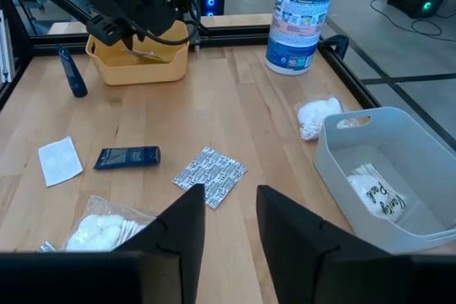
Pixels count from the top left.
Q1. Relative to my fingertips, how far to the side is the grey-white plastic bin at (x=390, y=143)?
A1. Right 28.5 centimetres

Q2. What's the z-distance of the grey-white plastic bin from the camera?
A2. 44.2 centimetres

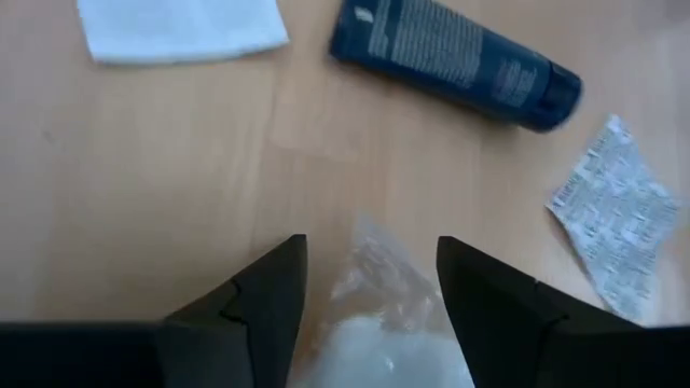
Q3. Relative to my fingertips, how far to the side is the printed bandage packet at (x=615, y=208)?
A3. Right 13.9 centimetres

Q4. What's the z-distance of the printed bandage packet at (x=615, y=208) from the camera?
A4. 19.1 centimetres

